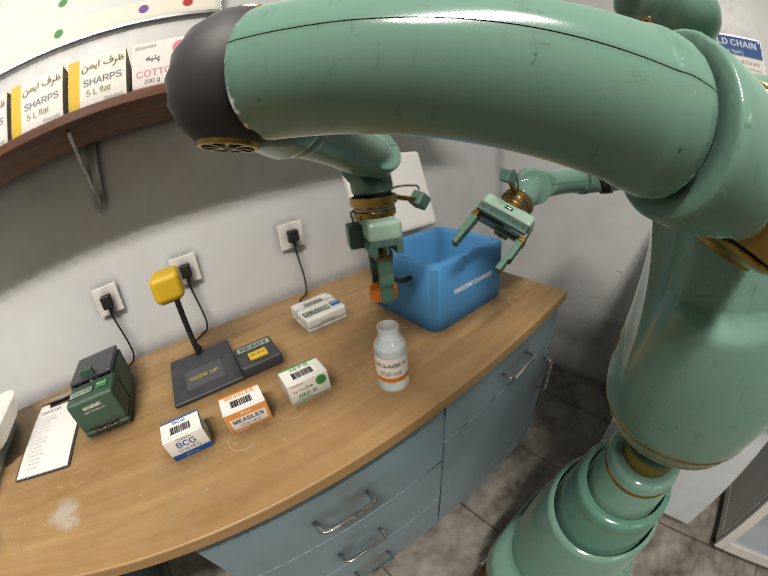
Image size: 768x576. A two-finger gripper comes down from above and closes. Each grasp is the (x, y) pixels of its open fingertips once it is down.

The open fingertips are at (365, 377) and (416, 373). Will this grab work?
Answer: No

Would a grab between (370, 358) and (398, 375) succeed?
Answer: Yes

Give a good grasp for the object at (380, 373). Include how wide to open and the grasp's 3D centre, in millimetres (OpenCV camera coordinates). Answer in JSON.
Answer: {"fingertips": [[366, 364], [415, 361]], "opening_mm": 88, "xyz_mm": [13, 135, 542]}

